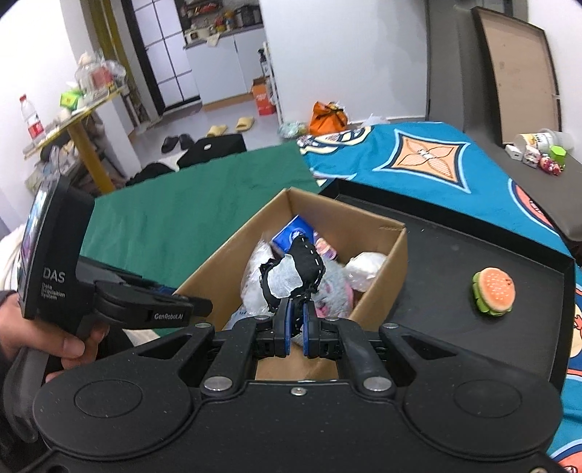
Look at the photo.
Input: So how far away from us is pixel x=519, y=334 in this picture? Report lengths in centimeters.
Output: 23.0 cm
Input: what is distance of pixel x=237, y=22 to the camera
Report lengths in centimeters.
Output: 201.2 cm
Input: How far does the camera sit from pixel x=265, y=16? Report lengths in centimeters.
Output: 105.2 cm
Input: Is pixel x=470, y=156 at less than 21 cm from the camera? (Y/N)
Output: N
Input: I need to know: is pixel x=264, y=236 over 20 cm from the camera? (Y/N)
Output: Y
